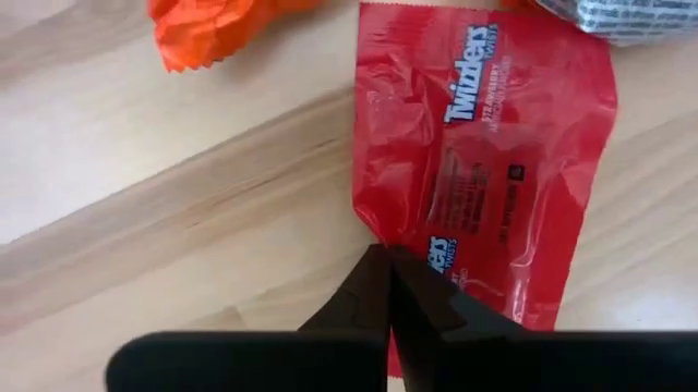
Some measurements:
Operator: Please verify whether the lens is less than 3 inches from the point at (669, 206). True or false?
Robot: False
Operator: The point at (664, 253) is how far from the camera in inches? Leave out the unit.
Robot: 4.2
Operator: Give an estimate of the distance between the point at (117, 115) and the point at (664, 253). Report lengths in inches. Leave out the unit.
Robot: 6.6
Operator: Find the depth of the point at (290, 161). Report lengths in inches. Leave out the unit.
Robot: 4.0
